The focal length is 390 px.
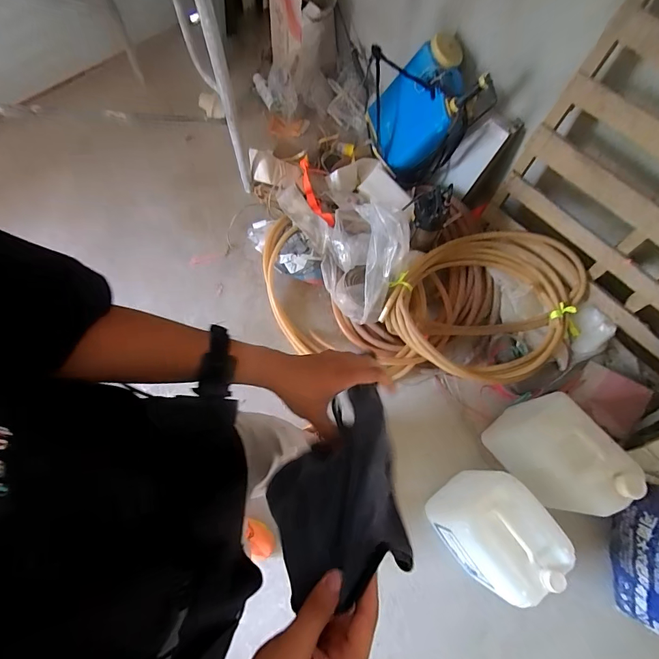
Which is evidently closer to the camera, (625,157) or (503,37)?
(625,157)

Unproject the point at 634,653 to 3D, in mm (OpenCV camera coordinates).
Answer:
(1169, 1242, 1490)

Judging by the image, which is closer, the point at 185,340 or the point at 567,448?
the point at 185,340

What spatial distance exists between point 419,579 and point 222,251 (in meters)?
1.515

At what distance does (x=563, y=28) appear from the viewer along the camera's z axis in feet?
4.429

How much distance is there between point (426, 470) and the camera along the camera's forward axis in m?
1.469

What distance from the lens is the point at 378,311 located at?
1.515 metres

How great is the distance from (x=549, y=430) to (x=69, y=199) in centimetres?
208.5

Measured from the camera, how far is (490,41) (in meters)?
1.469

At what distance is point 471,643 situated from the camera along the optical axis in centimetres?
130.9

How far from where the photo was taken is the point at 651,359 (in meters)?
1.471

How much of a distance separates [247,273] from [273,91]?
3.279 feet

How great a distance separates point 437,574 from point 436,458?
1.323 ft

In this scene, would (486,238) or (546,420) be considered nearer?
(546,420)

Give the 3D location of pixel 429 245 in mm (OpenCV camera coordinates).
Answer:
(404, -337, 1571)

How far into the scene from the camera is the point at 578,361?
1495 mm

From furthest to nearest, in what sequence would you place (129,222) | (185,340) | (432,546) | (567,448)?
(129,222)
(432,546)
(567,448)
(185,340)

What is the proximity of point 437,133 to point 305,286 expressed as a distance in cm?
80.0

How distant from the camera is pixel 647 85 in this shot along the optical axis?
1.183 metres

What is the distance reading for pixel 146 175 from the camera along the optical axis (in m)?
1.753

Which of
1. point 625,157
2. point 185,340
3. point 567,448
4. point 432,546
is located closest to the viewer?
point 185,340

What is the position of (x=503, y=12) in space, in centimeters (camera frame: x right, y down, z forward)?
(62.6, -113.8, 139.7)

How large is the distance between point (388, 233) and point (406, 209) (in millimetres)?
148
